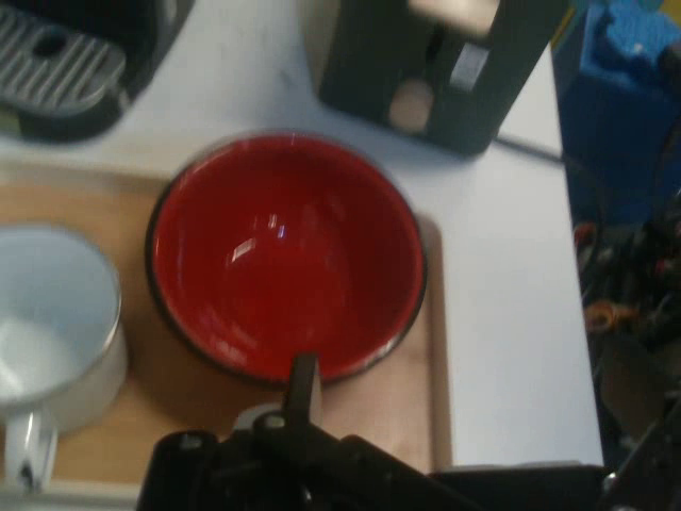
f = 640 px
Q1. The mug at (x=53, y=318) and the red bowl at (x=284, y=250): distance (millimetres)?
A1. 139

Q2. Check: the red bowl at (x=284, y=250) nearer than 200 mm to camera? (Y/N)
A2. N.

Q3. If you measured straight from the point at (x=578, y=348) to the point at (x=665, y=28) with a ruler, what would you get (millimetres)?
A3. 726

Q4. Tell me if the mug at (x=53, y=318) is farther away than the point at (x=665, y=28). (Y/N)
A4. N.

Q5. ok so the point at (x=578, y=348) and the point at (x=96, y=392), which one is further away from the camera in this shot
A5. point at (x=578, y=348)

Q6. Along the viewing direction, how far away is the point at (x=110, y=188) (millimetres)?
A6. 417

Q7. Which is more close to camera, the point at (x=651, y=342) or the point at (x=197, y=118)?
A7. point at (x=197, y=118)

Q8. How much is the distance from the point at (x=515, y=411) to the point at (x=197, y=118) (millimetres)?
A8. 293

